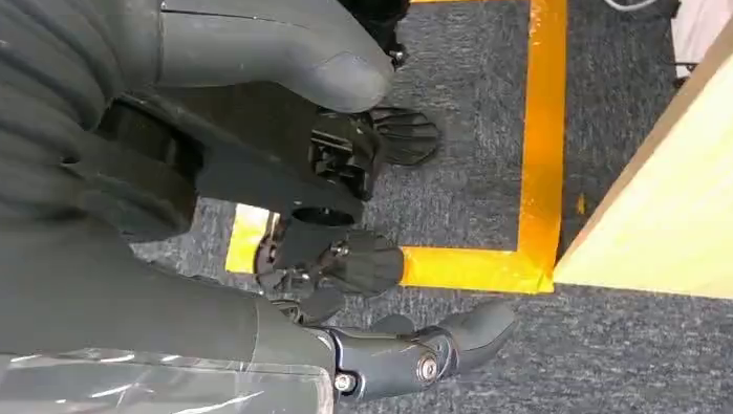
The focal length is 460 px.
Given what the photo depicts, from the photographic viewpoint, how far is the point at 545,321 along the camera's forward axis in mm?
622

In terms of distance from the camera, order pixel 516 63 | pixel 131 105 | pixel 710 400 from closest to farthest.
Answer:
pixel 131 105 → pixel 710 400 → pixel 516 63

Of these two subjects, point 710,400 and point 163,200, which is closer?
point 163,200

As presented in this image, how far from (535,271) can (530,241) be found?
0.04 m

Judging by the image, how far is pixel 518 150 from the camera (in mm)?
699

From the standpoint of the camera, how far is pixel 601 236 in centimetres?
39.2

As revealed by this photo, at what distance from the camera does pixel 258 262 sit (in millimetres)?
727

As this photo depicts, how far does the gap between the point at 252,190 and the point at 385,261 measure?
423 mm

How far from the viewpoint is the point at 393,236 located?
710mm

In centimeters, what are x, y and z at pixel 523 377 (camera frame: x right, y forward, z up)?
(21.6, 61.0, -23.5)

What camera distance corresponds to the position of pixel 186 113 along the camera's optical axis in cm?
21.2

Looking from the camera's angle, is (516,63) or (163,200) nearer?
(163,200)

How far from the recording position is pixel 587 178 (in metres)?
0.66

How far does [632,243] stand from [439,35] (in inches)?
20.59

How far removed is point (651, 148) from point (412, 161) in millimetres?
504

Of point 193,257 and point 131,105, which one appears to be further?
point 193,257

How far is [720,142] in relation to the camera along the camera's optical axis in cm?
20.6

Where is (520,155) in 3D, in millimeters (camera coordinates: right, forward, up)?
(242, 696, 81)

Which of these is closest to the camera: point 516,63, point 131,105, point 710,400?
point 131,105

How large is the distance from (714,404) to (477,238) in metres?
0.37

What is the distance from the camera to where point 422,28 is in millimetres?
796

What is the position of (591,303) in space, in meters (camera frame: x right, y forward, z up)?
(0.315, 0.613, -0.135)

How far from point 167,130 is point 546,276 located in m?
0.57
